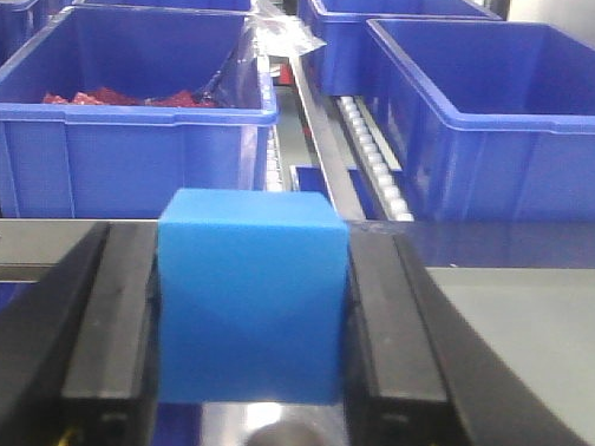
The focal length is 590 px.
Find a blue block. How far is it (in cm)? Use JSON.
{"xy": [254, 260], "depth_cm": 10.0}
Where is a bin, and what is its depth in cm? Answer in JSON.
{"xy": [65, 162], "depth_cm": 68.5}
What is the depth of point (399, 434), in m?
0.074
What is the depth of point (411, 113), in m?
0.840
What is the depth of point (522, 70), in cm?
111.6
